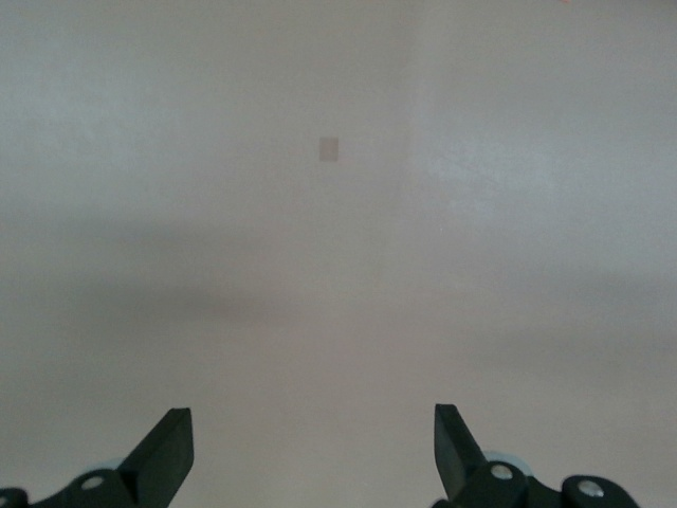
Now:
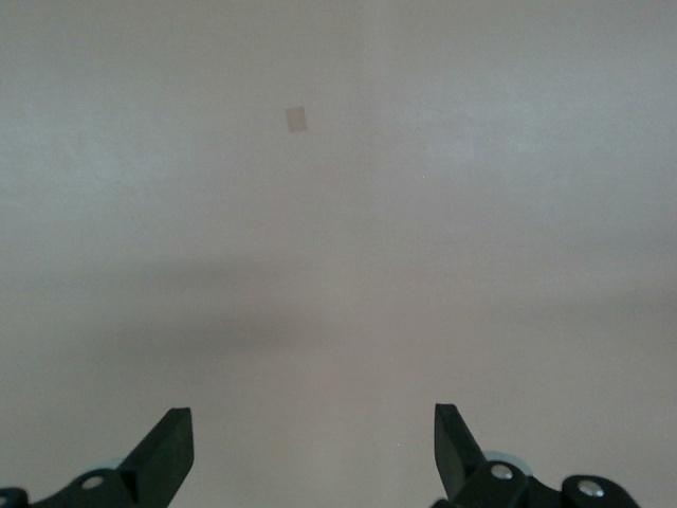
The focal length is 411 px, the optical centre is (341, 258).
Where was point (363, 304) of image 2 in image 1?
[358, 341]
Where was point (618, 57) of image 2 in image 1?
[641, 154]
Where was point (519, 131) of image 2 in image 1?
[539, 204]
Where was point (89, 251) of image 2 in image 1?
[87, 238]
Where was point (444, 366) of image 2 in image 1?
[424, 414]
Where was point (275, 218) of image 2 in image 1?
[288, 242]
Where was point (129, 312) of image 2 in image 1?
[117, 308]
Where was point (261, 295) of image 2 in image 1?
[258, 315]
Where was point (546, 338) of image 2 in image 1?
[525, 402]
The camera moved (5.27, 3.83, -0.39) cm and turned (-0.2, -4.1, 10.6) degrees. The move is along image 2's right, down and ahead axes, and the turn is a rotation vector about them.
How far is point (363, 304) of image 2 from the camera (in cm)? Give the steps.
Same point in image 1: (358, 341)
Lens distortion: small
Corrected for the turn = (358, 341) rotated by (0.2, 4.1, -10.6) degrees = (402, 333)
Shift in x = 402 - 363 = 39 px
Pixels from centre = 402 - 341 = 61 px
Depth = (focal length × move right - pixels from centre × move ahead) / shift = (411 × 5.27 - 61 × (-0.39)) / 39 = (2165.97 - (-23.79)) / 39 = 2189.76 / 39 = 56.1 cm
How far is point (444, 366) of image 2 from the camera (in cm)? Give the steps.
Same point in image 1: (424, 414)
Lens distortion: small
Corrected for the turn = (424, 414) rotated by (0.2, 4.1, -10.6) degrees = (483, 394)
Shift in x = 483 - 444 = 39 px
Pixels from centre = 483 - 341 = 142 px
Depth = (focal length × move right - pixels from centre × move ahead) / shift = (411 × 5.27 - 142 × (-0.39)) / 39 = (2165.97 - (-55.38)) / 39 = 2221.35 / 39 = 57.0 cm
